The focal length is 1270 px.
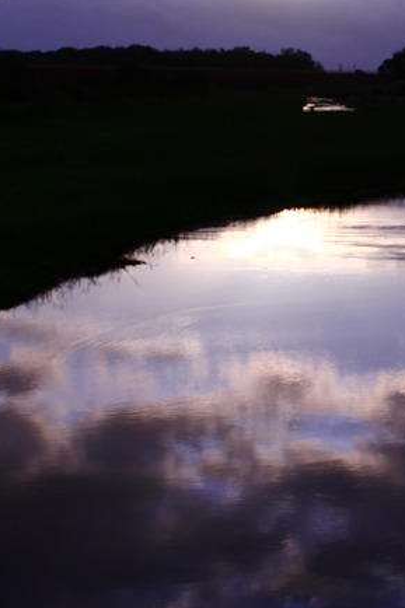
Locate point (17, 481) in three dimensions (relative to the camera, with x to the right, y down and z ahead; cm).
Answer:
(-125, 119, 894)

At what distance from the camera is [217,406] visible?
10.7 metres

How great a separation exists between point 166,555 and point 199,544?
0.81 feet

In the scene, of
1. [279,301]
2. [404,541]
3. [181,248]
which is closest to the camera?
[404,541]

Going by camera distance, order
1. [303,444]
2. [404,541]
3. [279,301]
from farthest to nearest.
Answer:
[279,301], [303,444], [404,541]

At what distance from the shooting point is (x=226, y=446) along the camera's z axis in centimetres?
957

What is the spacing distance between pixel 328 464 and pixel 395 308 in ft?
20.7

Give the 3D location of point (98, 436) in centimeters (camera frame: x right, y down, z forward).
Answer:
(-78, 100, 991)

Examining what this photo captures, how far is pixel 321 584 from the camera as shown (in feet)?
22.9

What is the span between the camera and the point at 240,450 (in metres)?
9.45

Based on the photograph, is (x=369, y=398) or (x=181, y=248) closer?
(x=369, y=398)

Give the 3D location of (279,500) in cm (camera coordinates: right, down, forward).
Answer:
(50, 126, 834)

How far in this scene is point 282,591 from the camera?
6.90 m

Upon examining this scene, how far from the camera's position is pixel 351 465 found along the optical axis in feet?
29.5

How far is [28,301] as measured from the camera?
16.2 m

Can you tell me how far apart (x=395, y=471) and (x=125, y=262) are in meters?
11.0

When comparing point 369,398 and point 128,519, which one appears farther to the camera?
point 369,398

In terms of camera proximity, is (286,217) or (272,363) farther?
(286,217)

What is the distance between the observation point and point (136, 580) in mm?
7115

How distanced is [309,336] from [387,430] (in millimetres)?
3719

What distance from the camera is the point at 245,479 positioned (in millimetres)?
8761

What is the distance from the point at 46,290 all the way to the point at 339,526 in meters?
9.72

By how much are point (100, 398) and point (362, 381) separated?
91.7 inches
